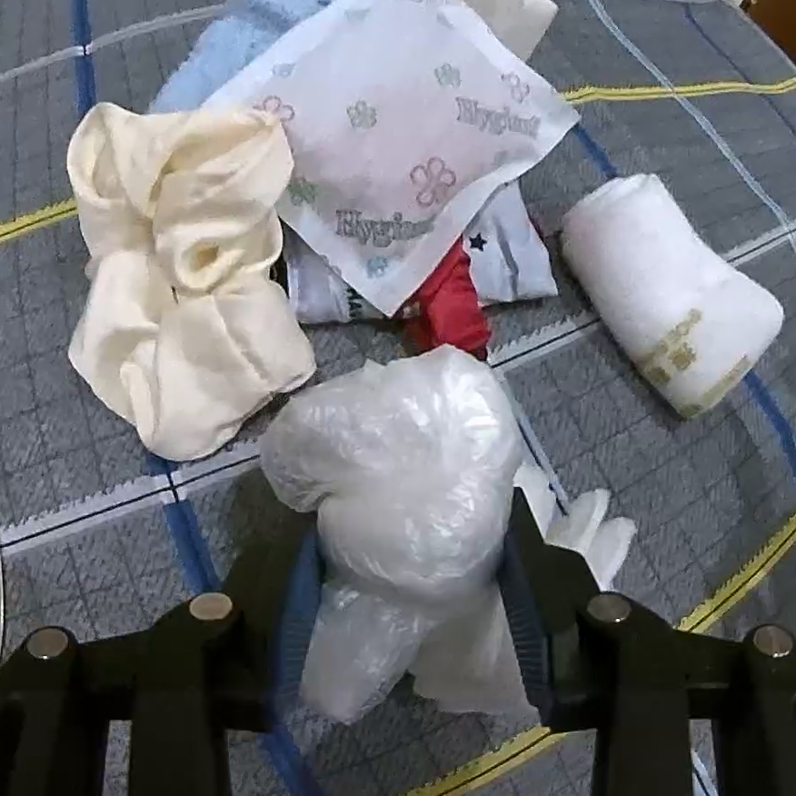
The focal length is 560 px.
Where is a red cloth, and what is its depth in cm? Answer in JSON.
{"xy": [452, 306], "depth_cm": 16.2}
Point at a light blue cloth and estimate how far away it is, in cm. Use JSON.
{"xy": [246, 24], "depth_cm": 16.2}
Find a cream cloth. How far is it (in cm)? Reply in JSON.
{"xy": [187, 279], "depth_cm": 12.9}
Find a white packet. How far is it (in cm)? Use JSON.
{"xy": [410, 152], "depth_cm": 15.1}
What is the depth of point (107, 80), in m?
0.201
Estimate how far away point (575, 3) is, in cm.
30.6
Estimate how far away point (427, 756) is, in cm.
12.1
